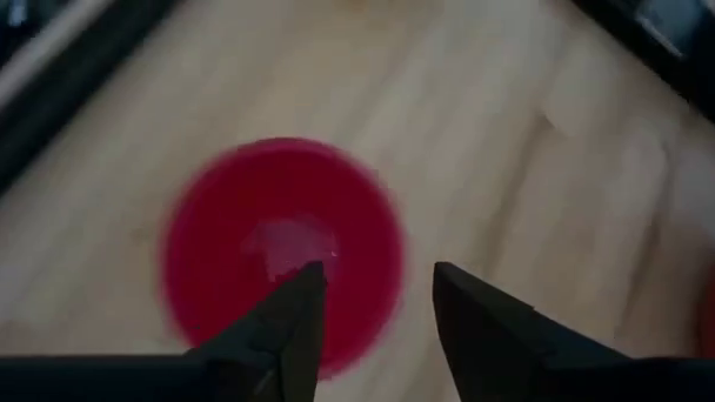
> what's the side-to-side gap from the fingers to the red bowl at pixel (284,207)
Use inches. Reply in plain English.
The side offset from the fingertips to the red bowl at pixel (284,207) works out to 2.0 inches left.
> How far is it, along the gripper's heading, from the fingertips to the red bowl at pixel (284,207) in inches? Reply in plain English.
The approach-axis offset between the TCP and the red bowl at pixel (284,207) is 4.2 inches.
